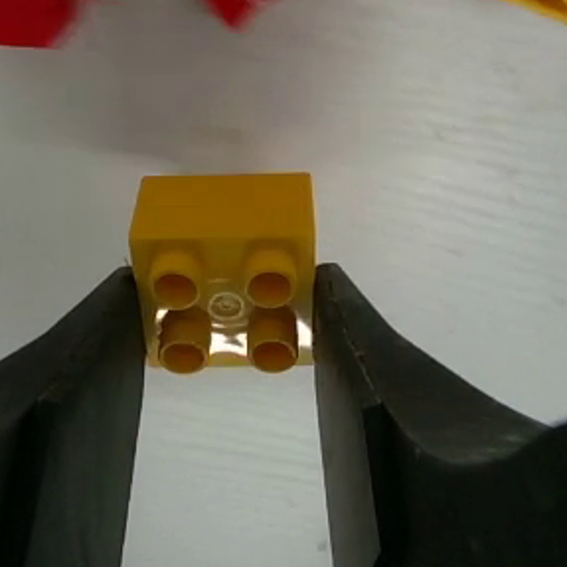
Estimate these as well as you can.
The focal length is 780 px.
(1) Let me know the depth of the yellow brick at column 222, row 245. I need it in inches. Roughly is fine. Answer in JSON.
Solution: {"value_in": 5}
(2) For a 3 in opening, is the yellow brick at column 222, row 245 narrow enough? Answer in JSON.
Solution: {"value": true}
